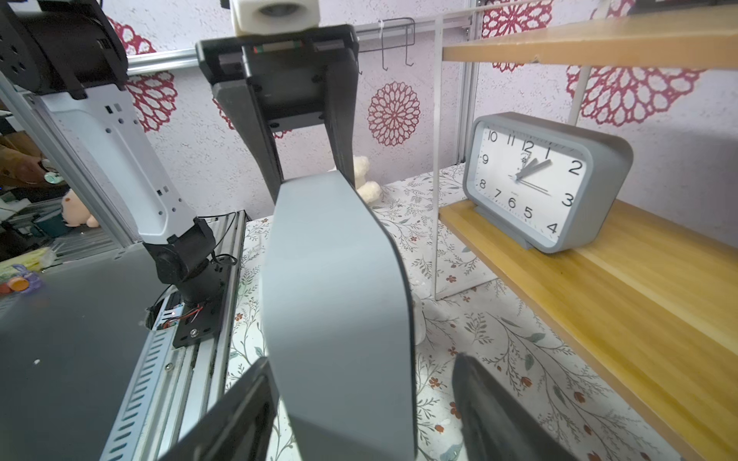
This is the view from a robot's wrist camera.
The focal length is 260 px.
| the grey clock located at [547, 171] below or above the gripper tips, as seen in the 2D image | above |
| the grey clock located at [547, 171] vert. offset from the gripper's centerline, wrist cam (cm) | up by 2.2 |
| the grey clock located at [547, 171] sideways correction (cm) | right by 16.7 |
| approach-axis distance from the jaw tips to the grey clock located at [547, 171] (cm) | 17.5 |
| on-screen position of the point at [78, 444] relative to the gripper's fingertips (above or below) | below |
